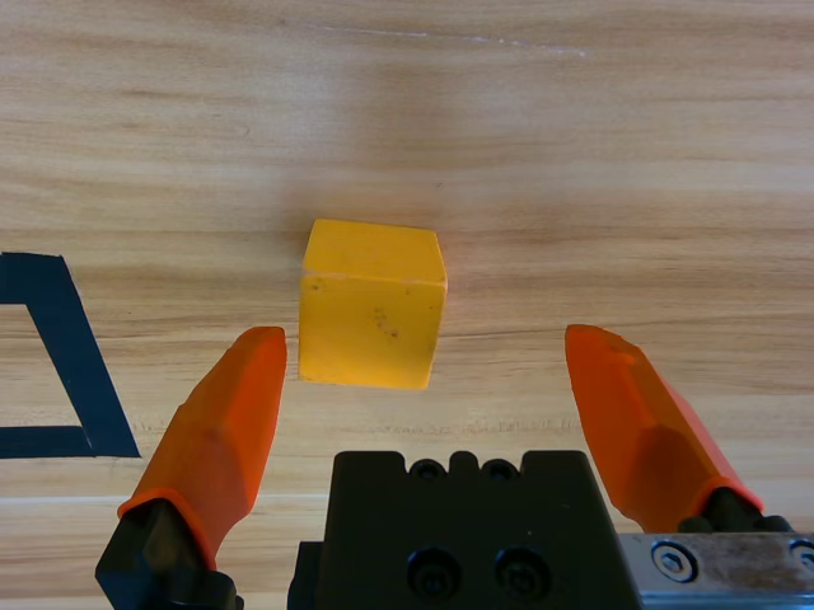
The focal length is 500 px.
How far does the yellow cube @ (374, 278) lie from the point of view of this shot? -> Roughly 0.13 m
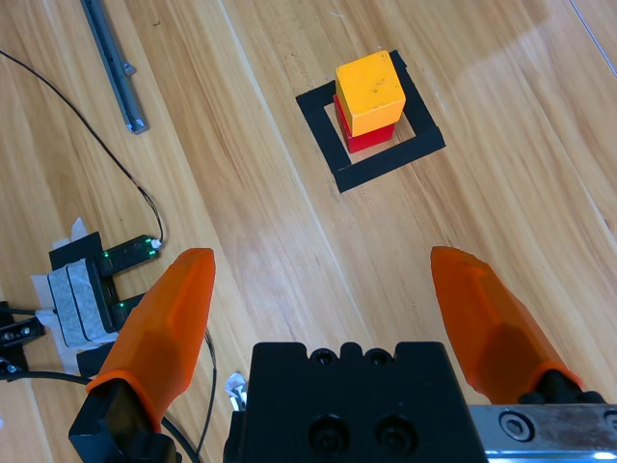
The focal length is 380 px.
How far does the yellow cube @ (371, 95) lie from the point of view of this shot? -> Roughly 0.26 m
